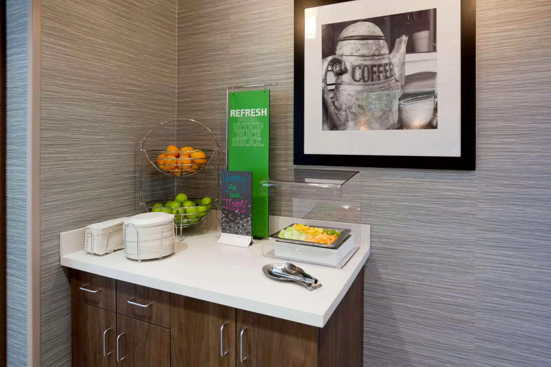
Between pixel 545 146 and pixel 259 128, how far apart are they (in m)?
1.19

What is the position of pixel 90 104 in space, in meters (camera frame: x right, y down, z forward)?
(-0.83, -0.36, 1.54)

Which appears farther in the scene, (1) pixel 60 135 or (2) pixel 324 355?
(1) pixel 60 135

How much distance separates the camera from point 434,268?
1453 millimetres

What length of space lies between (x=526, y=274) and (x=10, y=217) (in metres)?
2.06

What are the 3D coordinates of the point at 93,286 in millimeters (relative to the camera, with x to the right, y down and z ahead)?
(-762, 431, 1420)

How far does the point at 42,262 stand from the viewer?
4.49 feet

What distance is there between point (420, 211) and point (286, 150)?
2.31 feet

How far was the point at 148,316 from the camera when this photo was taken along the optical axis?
1.30m

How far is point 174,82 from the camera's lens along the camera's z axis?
2.05 m

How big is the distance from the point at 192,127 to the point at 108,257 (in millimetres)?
895

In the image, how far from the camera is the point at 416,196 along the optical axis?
1.48 m

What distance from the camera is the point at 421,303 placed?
1479 mm

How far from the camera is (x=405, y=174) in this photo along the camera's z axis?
150 cm

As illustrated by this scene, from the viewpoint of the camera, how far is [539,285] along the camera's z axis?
1.29 m

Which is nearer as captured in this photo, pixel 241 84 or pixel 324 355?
pixel 324 355

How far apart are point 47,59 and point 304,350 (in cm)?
146

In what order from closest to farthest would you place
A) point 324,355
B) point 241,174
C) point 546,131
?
point 324,355 < point 546,131 < point 241,174

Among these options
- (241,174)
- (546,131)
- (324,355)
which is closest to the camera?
(324,355)

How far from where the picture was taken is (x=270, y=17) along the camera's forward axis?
1771mm

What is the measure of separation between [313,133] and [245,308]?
3.00 feet

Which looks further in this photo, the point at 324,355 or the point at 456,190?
the point at 456,190

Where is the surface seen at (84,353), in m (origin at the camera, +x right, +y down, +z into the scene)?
(-0.83, 0.73, 1.46)
